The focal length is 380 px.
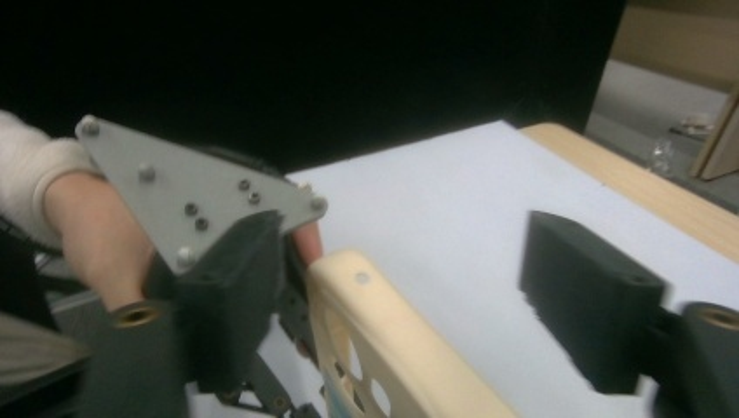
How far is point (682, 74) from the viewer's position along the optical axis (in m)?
1.45

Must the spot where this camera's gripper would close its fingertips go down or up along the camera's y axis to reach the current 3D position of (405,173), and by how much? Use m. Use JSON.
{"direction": "up", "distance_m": 0.052}

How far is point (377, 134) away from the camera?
1.07 meters

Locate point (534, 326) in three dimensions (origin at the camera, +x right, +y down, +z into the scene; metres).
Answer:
(0.129, 0.092, 0.295)

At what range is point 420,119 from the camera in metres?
1.14

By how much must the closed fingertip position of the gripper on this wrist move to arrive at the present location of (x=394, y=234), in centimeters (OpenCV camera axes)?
(1.7, 1.9, 28.2)

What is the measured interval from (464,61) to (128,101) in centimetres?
87.6

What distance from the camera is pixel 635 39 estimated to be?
1.57 meters

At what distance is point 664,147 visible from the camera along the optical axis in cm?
168.0

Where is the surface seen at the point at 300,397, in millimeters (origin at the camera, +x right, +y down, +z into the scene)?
(-48, 132, 264)

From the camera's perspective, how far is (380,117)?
1050mm

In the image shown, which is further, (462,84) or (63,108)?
(462,84)

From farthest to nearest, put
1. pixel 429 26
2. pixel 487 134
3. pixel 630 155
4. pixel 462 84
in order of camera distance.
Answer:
pixel 630 155, pixel 462 84, pixel 429 26, pixel 487 134

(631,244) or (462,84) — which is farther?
(462,84)

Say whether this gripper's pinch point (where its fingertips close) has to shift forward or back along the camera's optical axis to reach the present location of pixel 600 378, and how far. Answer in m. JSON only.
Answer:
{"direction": "back", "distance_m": 0.042}

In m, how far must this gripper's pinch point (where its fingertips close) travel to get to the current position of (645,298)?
0.06

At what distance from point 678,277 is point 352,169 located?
35.5 centimetres

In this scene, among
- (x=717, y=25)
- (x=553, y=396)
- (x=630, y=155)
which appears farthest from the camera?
(x=630, y=155)

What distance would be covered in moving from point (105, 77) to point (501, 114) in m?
1.16

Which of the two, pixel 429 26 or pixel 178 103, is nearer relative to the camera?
pixel 178 103

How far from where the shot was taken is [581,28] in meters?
1.22

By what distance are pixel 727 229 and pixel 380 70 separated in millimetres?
782

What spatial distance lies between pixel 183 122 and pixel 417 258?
62.4 centimetres

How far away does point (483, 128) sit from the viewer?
56.4 cm

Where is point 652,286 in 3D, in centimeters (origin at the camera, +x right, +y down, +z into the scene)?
(4.7, 1.3, 6.3)

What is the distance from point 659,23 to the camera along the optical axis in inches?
57.79

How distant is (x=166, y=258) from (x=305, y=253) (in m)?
0.07
